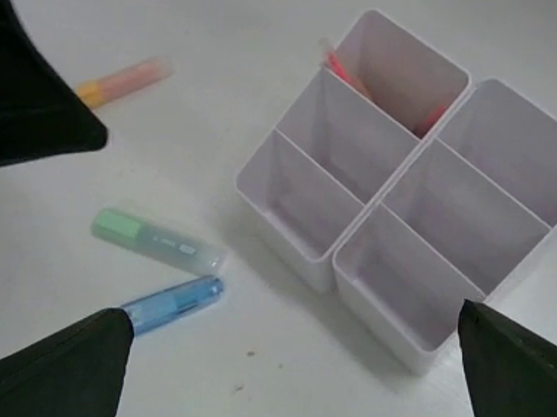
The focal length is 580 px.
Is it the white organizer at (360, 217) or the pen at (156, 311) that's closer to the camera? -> white organizer
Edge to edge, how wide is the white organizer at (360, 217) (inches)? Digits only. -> 7.6
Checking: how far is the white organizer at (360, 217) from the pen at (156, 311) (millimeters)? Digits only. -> 178
